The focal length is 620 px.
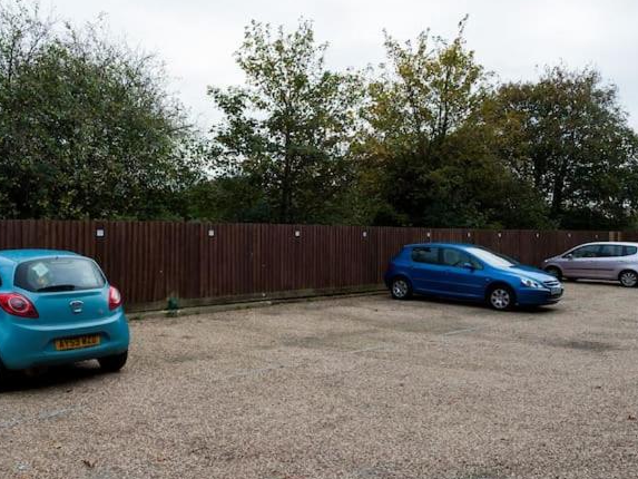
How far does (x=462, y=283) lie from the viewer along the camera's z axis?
1453 cm

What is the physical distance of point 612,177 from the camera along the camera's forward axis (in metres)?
36.2

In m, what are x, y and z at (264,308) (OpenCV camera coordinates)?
(-1.22, 1.51, 13.63)

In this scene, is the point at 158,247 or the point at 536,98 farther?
the point at 536,98

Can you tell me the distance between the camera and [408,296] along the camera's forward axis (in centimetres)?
1576

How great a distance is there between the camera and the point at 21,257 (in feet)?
20.8

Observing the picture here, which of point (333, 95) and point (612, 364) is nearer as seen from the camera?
point (612, 364)

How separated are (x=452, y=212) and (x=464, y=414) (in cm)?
2291

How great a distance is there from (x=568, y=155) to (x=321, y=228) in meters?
25.0

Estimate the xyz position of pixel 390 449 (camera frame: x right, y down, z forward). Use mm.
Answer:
(505, 1533, 4634)

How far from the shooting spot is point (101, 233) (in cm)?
1126

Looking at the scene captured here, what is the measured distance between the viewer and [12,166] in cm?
1256

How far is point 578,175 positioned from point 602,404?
3362 cm

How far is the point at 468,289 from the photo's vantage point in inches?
568

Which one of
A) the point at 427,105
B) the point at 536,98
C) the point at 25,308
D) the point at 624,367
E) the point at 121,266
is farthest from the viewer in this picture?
the point at 536,98

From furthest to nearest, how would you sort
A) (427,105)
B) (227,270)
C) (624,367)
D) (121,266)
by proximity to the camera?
(427,105)
(227,270)
(121,266)
(624,367)

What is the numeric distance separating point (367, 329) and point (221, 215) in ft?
35.1

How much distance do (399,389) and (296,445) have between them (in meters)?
2.08

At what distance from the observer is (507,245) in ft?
80.2

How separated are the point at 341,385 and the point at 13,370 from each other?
3305mm

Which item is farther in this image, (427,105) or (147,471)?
(427,105)

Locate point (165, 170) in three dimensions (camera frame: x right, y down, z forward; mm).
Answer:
(-3868, -1723, 15304)

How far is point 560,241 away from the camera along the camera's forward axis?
90.9ft
